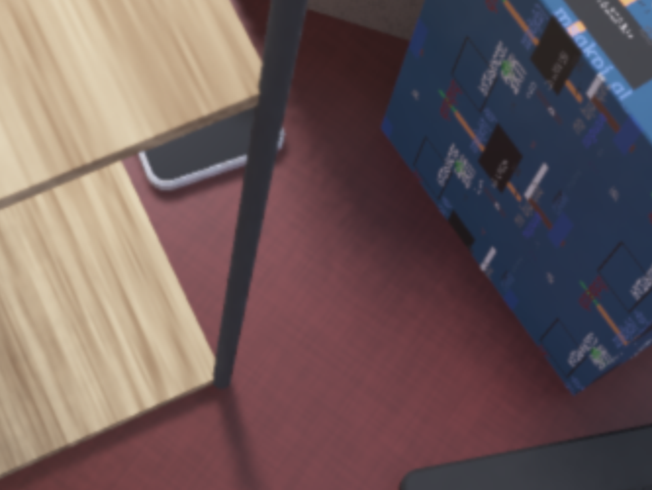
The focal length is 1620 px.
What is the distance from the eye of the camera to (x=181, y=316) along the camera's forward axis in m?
0.740

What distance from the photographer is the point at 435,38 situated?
2.216 ft

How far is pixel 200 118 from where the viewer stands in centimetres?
43.8

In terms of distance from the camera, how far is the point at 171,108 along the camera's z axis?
436 mm

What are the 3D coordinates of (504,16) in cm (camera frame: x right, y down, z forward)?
(6.7, -8.6, 61.0)

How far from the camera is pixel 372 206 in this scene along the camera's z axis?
77.6 cm

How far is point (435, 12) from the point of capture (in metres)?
0.662

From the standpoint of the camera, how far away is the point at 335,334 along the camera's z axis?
75.3 cm

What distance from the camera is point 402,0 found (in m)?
0.774

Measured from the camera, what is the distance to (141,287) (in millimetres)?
742
